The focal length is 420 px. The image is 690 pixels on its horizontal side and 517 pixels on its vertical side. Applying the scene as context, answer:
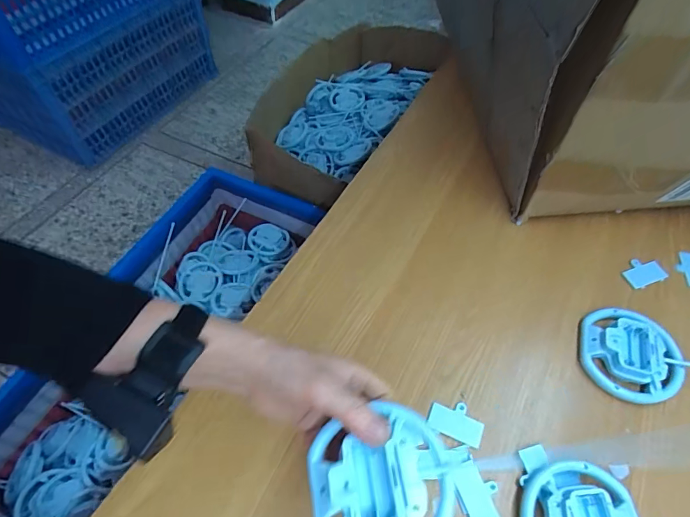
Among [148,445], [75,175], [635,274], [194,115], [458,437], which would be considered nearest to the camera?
[148,445]

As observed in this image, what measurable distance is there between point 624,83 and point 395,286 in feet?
0.99

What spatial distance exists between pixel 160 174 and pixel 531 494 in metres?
1.67

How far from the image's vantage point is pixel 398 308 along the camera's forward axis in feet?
1.61

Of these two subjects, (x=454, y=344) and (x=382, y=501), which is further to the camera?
(x=454, y=344)

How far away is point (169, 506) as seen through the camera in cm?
37.4

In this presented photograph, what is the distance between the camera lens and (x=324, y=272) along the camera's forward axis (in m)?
0.52

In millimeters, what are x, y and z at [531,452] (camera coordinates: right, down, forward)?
(178, 185, 397)

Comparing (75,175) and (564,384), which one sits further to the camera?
(75,175)

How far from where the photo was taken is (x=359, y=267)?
521 millimetres

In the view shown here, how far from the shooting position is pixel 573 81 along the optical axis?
1.288ft

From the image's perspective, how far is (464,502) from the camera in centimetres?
37.7

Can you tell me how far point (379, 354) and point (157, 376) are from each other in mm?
238

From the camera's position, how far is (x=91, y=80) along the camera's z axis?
155.5 centimetres

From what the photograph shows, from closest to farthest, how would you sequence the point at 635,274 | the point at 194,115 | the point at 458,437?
1. the point at 458,437
2. the point at 635,274
3. the point at 194,115

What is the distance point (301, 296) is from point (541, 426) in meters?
0.29

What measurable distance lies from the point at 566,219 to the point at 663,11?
0.29 meters

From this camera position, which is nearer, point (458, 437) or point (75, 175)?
point (458, 437)

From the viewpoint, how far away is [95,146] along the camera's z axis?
1692mm

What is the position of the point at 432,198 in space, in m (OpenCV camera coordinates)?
(0.128, -0.087, 0.608)

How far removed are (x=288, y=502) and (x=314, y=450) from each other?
0.353ft

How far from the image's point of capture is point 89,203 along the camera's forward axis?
1.62m

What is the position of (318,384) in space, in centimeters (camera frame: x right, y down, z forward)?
(-1.8, 8.8, 29.0)
